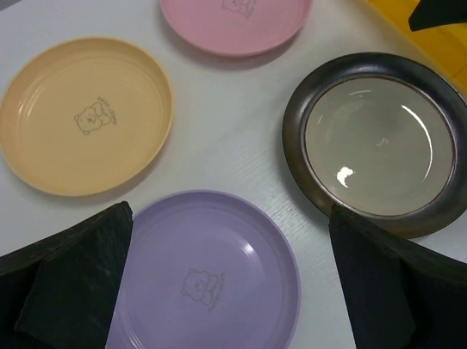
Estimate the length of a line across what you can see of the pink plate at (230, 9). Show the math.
True size ≈ 18.7 cm
Opposite edges: (162, 10), (308, 10)
Apparent size = 308 - 162 = 146 px
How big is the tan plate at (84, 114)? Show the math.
True size ≈ 19.6 cm
Opposite edges: (2, 154), (166, 79)
Apparent size = √((166 - 2)² + (154 - 79)²) = 180 px
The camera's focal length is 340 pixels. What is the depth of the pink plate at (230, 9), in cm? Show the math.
Distance = focal length · true size / apparent size = 340 · 18.7 / 146 = 43.5 cm
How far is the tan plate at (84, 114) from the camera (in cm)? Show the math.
Distance = focal length · true size / apparent size = 340 · 19.6 / 180 = 37.0 cm
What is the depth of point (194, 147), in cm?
39.1
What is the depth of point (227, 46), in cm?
42.6
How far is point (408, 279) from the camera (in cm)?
7.9
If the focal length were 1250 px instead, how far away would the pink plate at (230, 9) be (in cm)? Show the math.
Distance = focal length · true size / apparent size = 1250 · 18.7 / 146 = 160.1 cm
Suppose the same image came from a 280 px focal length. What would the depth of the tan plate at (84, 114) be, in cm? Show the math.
Distance = focal length · true size / apparent size = 280 · 19.6 / 180 = 30.5 cm
